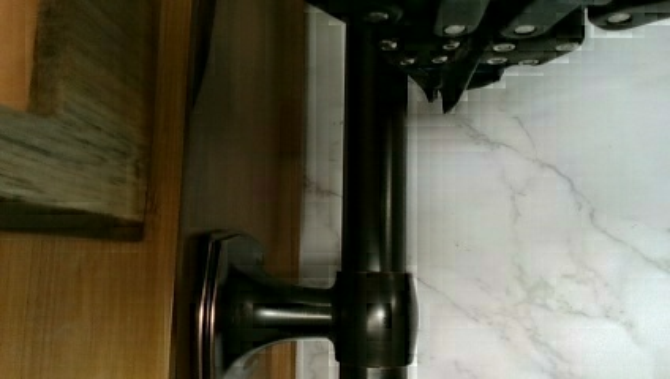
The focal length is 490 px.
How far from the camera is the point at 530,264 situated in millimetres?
213

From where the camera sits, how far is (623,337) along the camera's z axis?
0.204 m

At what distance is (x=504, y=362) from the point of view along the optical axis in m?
0.209

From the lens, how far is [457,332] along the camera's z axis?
213 millimetres

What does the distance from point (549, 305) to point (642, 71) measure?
11.3cm

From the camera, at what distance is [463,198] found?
222 millimetres

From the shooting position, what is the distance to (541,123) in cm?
22.2

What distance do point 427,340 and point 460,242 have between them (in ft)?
0.149

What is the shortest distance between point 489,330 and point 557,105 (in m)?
0.106

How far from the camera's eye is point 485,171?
0.728 ft

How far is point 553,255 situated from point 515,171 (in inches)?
1.57

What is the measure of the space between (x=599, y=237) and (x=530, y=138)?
0.052m

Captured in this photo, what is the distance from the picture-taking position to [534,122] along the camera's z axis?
8.74 inches

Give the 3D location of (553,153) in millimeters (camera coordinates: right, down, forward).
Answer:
(95, -14, 219)

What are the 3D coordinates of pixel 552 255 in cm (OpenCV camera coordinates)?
(9.1, 3.1, 21.3)

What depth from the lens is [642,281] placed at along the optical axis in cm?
20.7

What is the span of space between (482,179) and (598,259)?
0.059 m

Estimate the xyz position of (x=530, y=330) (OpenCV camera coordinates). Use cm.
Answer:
(8.0, 6.3, 20.9)
